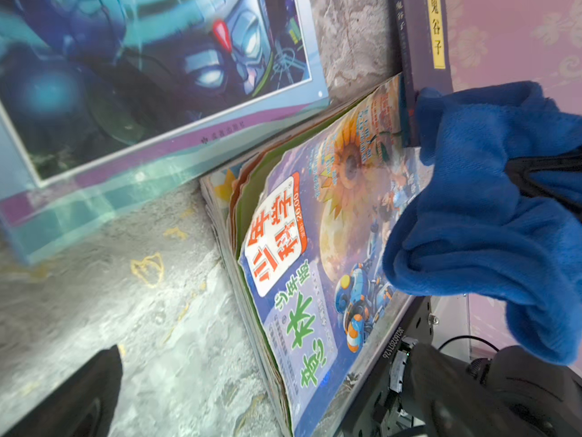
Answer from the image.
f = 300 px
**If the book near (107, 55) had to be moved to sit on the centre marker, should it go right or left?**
Right

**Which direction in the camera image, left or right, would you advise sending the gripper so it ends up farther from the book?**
Right

